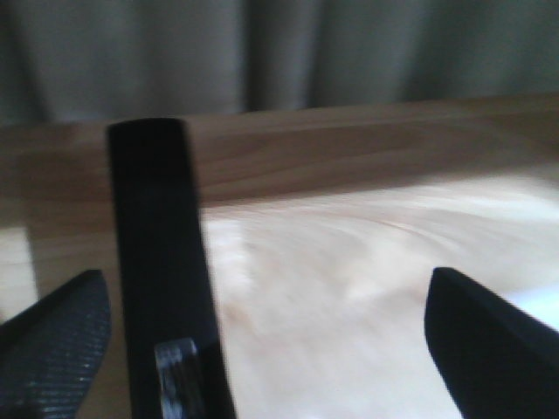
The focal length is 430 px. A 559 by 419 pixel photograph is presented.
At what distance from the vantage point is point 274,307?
0.740ft

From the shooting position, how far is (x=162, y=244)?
0.569 feet

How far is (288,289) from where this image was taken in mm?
233

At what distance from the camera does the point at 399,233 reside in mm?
264

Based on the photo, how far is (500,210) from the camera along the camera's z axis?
0.283 m

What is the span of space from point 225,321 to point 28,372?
5.62 inches

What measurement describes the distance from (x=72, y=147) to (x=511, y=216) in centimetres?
29.2

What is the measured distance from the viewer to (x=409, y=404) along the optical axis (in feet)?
0.659

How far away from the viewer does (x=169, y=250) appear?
0.568 feet

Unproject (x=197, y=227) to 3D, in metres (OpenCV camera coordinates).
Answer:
(-0.030, 0.014, 0.180)

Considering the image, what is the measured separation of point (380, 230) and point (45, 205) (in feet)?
0.657

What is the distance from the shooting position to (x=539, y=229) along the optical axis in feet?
0.904

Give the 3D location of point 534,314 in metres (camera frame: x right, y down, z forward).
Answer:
(0.141, 0.064, 0.234)

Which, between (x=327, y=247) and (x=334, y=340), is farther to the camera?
(x=327, y=247)

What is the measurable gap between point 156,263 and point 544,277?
21.8 cm

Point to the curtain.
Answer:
(349,53)

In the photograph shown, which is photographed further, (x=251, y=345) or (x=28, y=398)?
(x=251, y=345)

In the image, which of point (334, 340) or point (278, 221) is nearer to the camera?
point (334, 340)
